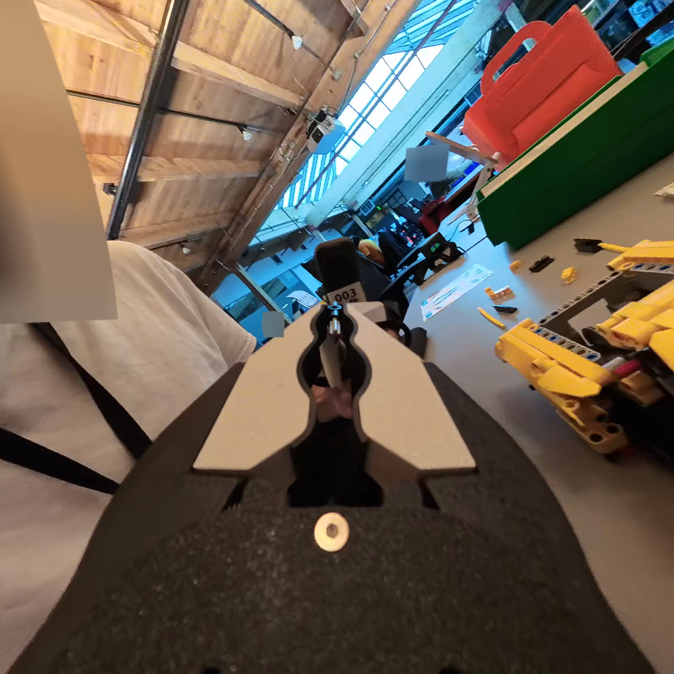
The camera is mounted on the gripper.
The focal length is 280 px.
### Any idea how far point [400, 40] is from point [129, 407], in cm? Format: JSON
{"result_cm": 705.7}

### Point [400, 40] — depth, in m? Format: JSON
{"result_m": 4.875}

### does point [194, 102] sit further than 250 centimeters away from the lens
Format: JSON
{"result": true}

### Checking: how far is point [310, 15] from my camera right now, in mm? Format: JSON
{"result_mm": 3401}

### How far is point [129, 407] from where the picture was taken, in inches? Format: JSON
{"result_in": 10.1}

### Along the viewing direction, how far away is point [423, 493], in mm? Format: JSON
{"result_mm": 61}

